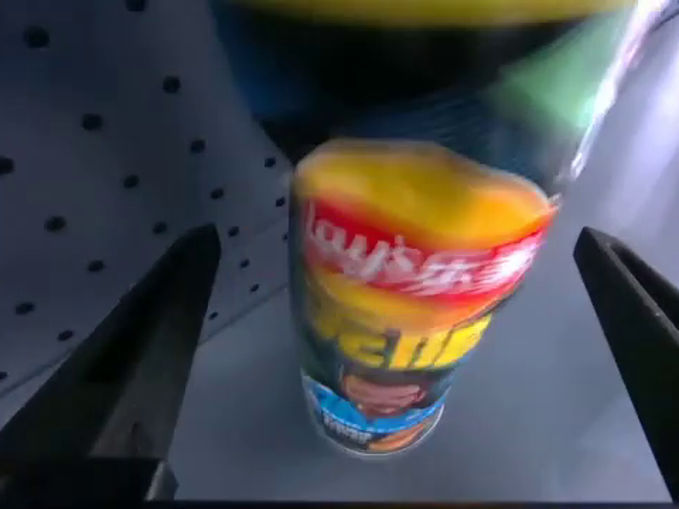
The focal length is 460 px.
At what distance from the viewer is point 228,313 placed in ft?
0.844

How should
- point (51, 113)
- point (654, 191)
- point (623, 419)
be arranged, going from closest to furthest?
point (51, 113) → point (623, 419) → point (654, 191)

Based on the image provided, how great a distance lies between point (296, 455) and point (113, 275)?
115mm

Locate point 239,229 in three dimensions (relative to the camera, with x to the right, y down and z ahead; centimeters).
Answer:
(-4.8, -1.2, 23.0)

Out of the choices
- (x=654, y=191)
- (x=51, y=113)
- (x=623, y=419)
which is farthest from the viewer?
(x=654, y=191)

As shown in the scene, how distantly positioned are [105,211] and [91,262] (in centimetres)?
2.6

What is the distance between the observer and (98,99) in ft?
0.519

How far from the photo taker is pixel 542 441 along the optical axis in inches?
8.18

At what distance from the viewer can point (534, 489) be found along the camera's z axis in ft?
0.645

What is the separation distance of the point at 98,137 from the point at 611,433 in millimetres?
249

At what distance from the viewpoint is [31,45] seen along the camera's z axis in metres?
0.140

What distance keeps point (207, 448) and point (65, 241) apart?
0.371ft

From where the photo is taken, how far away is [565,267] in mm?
263

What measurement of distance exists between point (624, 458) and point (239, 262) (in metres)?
0.205

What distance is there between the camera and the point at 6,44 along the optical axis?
0.452ft

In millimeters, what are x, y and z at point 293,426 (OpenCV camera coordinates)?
(-21, 84, 224)

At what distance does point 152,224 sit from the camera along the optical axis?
199mm

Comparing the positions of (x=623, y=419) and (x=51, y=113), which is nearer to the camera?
(x=51, y=113)

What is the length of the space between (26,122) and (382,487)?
0.638 feet

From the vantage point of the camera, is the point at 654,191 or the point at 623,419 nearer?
the point at 623,419

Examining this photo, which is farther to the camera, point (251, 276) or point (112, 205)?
point (251, 276)

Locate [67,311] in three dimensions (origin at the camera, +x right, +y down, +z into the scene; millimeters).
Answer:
(-112, 24, 198)

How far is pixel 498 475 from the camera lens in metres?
0.202
